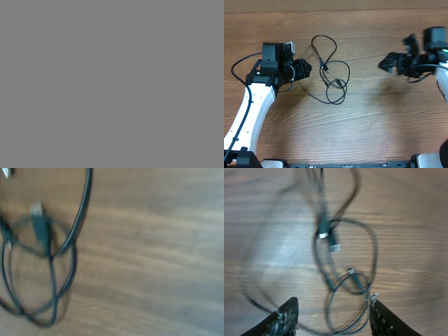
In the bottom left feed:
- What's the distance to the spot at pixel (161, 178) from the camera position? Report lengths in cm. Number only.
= 25.9
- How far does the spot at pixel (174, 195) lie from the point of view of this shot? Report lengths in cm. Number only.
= 25.5
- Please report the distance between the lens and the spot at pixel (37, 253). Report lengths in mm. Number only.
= 343
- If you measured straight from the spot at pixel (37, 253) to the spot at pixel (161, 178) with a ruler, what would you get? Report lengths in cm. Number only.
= 15.2
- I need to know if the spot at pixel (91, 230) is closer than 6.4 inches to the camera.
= no
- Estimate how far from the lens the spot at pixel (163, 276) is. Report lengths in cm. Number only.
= 26.9
